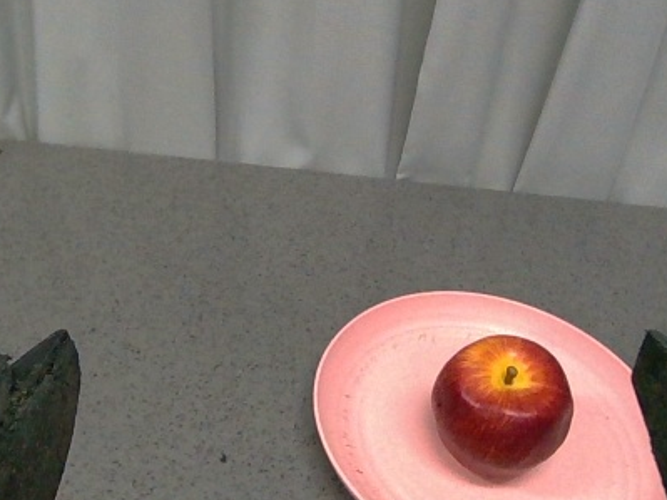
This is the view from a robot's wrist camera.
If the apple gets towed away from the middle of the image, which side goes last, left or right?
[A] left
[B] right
A
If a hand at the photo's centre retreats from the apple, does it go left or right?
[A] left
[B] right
A
